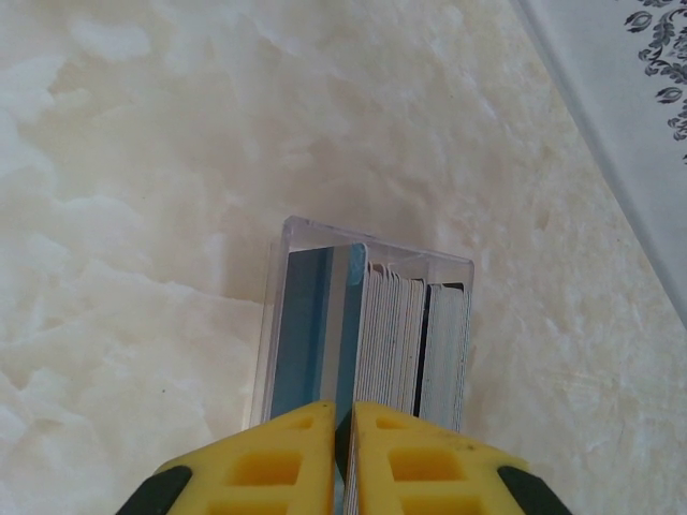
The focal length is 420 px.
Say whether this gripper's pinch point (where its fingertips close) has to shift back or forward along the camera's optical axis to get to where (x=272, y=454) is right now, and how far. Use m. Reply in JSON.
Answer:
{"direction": "back", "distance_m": 0.023}

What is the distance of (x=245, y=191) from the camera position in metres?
0.182

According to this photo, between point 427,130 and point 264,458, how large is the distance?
0.674ft

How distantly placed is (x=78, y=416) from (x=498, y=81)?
11.18 inches

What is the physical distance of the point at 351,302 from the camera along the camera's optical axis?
9.8 cm

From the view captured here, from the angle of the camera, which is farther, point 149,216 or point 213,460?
point 149,216

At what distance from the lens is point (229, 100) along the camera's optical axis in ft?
0.586

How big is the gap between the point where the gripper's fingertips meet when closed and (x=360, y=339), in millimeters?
18

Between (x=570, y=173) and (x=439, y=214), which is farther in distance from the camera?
(x=570, y=173)

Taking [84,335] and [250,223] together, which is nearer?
[84,335]

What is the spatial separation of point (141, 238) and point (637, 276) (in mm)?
383

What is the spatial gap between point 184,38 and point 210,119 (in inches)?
1.31

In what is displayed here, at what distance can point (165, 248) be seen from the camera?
165 mm

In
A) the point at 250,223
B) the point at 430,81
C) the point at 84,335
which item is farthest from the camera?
the point at 430,81

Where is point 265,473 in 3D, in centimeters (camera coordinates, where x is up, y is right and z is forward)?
(-3.6, -1.3, 7.2)

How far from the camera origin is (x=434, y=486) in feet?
0.194

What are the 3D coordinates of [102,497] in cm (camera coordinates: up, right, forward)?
(-8.6, -8.8, 15.3)

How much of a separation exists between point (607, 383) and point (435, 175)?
23.2cm

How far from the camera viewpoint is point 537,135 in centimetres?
28.8

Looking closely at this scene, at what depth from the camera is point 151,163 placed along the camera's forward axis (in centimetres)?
16.3

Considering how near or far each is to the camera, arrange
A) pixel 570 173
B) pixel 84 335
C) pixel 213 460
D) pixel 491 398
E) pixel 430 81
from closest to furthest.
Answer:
pixel 213 460, pixel 84 335, pixel 430 81, pixel 491 398, pixel 570 173

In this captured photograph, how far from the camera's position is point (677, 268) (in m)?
0.390

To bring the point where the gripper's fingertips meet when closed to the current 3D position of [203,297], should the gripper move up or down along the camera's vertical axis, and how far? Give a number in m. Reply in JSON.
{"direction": "up", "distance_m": 0.021}

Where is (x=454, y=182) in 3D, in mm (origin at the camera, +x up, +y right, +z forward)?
(46, 65, 246)

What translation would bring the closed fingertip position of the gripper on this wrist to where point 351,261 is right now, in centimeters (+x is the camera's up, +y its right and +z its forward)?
(3.6, 0.1, 0.7)

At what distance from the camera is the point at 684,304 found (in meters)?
0.405

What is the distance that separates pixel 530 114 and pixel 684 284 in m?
0.258
